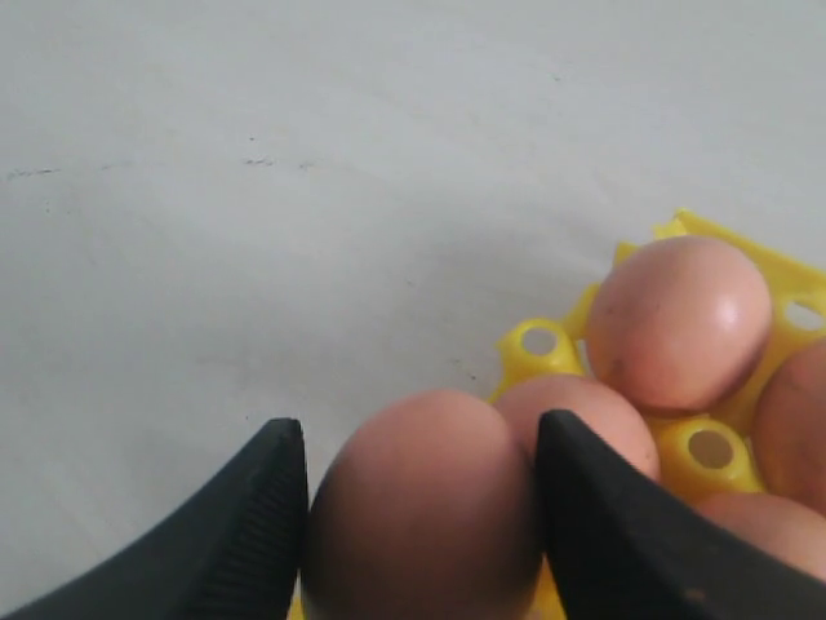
Want the yellow tray at pixel (537,348) farther from the image centre? Push it from which side, right or left?
A. left B. right
A.
Suppose you stand behind the camera facing the same way. Which shoulder, left or right, is the yellow tray at pixel (537,348) closer to?
A. left B. right
B.
